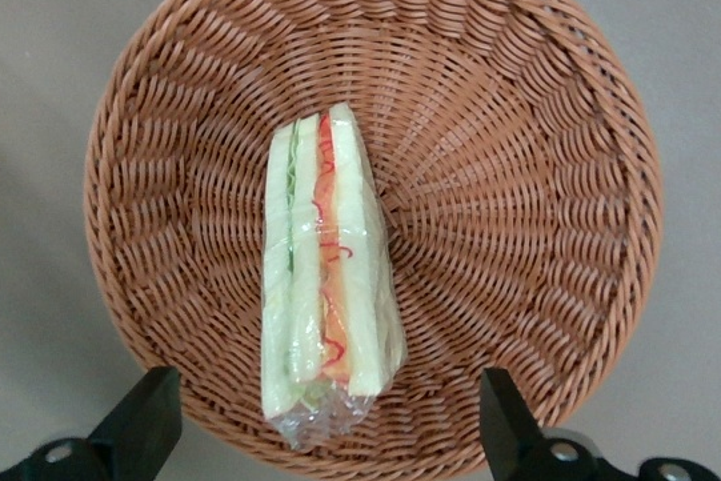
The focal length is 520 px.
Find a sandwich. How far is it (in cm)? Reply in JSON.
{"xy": [323, 271], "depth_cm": 22.2}
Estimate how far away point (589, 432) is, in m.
0.329
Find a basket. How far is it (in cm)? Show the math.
Location: (528, 151)
Opposite edges: (121, 336), (618, 65)
Size in the image = √((618 − 121)² + (336 − 65)²) = 566 px
Real size ≈ 29.1 cm
Depth = focal length × real size / size in the image = 520 × 29.1 / 566 = 26.7 cm
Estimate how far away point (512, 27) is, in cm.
24.7
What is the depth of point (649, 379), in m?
0.318
